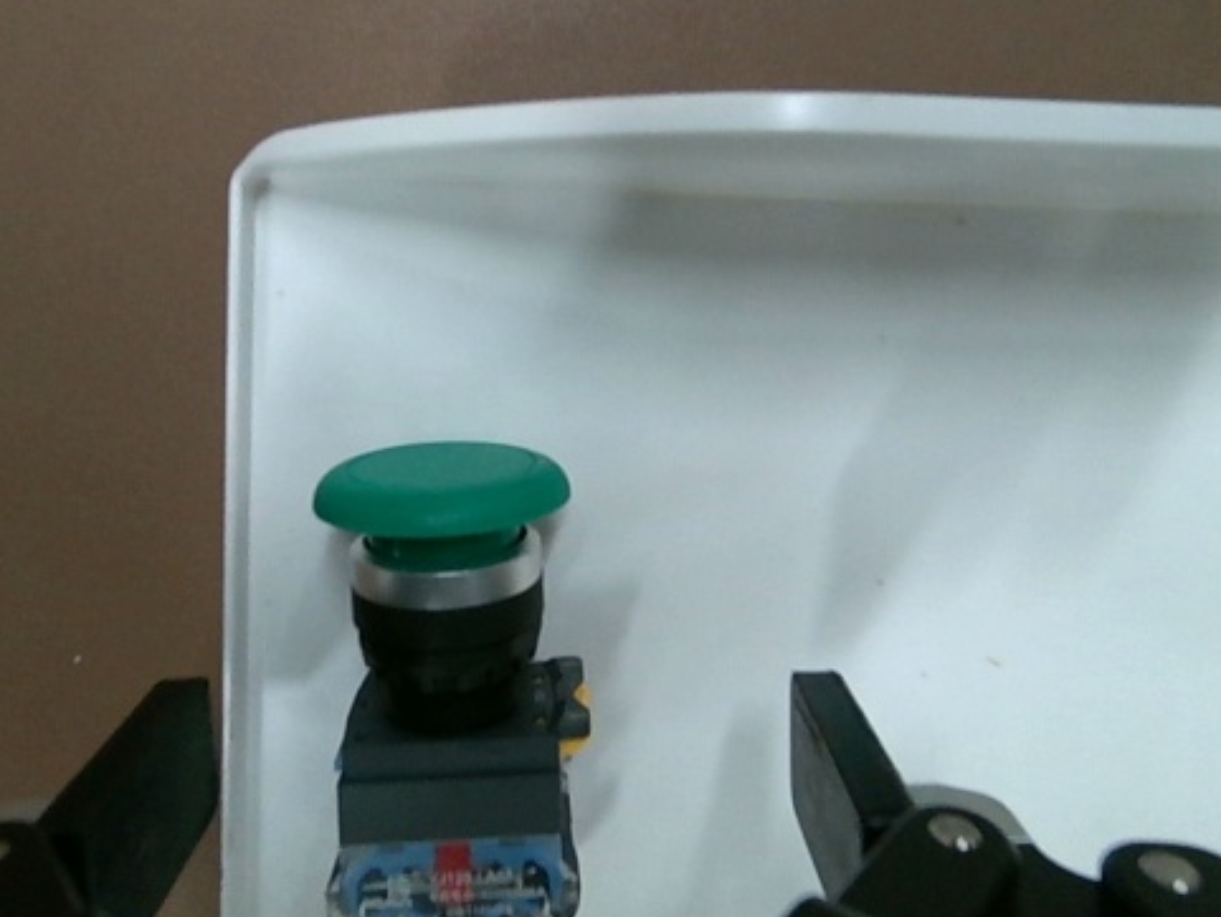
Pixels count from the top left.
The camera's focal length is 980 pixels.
Tip to tip, the green cap measures about 38 millimetres.
